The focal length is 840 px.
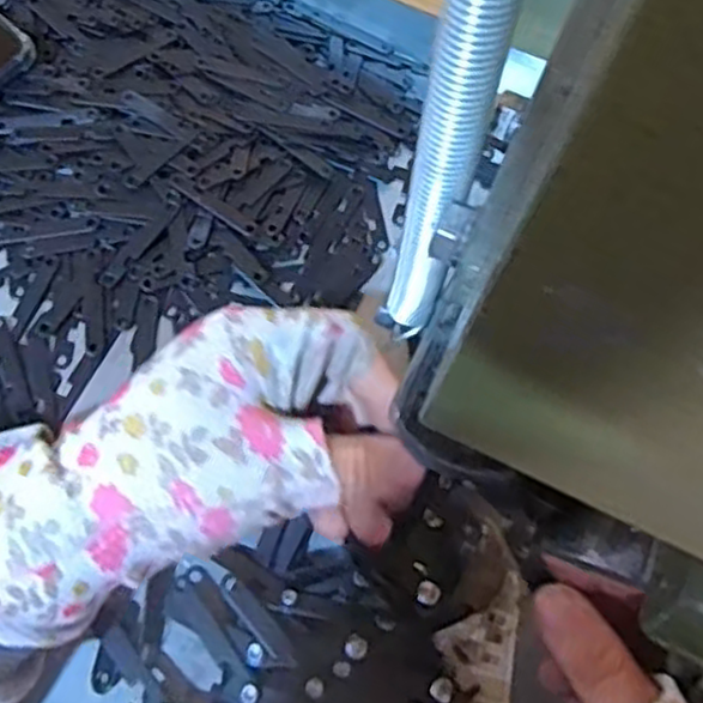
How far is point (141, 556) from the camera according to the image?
0.273m

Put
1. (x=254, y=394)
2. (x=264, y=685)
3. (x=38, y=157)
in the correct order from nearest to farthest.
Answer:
(x=254, y=394)
(x=264, y=685)
(x=38, y=157)

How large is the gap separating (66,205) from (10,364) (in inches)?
3.21

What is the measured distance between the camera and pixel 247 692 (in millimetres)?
327

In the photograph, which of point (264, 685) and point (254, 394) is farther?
point (264, 685)

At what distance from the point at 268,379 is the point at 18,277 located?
168 millimetres

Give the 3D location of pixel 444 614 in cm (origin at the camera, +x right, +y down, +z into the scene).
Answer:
(3.4, 9.4, 34.3)

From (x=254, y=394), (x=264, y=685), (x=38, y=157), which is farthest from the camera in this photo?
(x=38, y=157)

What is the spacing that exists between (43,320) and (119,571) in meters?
0.150

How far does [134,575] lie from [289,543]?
0.270 ft

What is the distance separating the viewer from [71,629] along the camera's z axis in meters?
0.290

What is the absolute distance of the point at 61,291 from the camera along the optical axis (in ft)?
1.270

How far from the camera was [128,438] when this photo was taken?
0.267 meters

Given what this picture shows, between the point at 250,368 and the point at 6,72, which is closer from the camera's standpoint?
the point at 250,368

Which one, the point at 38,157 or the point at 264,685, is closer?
the point at 264,685

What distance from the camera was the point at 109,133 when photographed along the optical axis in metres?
0.415

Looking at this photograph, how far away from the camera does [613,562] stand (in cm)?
23.1

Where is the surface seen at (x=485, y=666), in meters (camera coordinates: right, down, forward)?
(0.050, 0.115, 0.355)

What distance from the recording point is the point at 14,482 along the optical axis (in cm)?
27.0

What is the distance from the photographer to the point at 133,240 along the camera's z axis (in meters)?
0.399

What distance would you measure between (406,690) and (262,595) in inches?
2.40

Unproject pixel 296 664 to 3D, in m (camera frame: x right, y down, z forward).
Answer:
(-0.021, 0.108, 0.332)

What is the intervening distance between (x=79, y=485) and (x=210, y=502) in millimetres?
40
